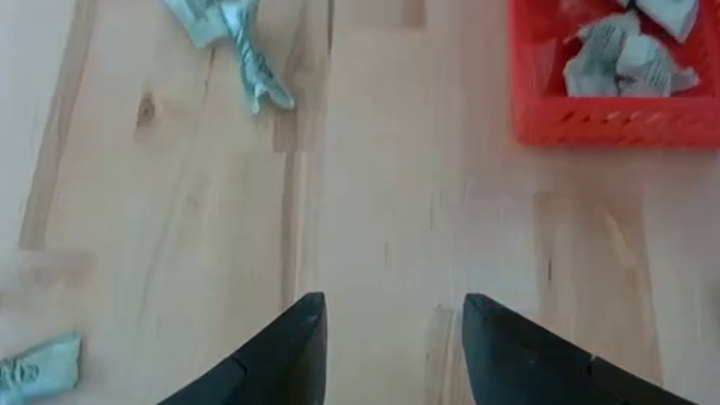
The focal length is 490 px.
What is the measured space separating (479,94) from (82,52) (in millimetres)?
191

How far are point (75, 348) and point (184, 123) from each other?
4.13 inches

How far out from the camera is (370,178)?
8.27 inches

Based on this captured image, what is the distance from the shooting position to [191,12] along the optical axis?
0.230 metres

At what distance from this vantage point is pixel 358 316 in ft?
0.623

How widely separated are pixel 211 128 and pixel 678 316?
0.206 m

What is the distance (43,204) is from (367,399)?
163mm

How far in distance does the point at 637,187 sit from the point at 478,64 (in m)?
0.086

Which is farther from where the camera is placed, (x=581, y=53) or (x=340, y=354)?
(x=581, y=53)

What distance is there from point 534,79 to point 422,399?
14.3 cm

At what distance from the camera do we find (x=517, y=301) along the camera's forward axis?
0.189 meters

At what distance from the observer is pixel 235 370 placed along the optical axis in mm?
68

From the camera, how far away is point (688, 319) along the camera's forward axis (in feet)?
0.603

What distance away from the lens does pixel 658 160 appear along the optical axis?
207mm

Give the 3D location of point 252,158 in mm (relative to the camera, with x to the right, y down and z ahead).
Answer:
(-47, -19, 216)

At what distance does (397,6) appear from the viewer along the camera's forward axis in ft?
0.786

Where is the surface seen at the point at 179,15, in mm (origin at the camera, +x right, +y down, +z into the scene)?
(-84, -87, 232)

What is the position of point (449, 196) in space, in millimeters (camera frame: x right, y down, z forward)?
(37, -2, 206)

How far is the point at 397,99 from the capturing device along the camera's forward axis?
22.3cm

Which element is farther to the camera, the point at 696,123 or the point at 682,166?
the point at 682,166

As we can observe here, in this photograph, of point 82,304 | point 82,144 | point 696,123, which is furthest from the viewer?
point 82,144

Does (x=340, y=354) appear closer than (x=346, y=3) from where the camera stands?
Yes

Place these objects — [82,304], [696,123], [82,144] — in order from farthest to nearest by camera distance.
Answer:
[82,144], [82,304], [696,123]
